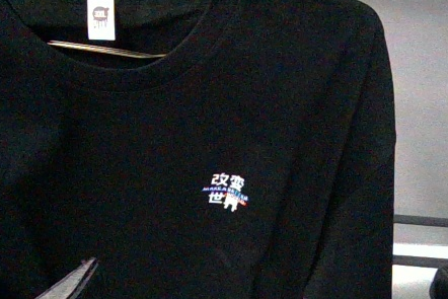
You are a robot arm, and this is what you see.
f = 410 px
The T-shirt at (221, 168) lies roughly 22.9 cm from the fingertips.
